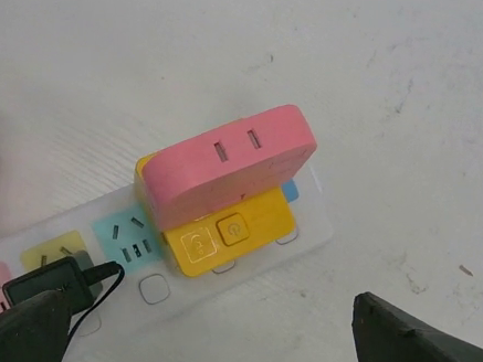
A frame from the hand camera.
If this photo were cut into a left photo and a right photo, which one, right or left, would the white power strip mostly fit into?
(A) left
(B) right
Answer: (A) left
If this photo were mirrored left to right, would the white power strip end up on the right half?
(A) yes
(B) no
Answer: (A) yes
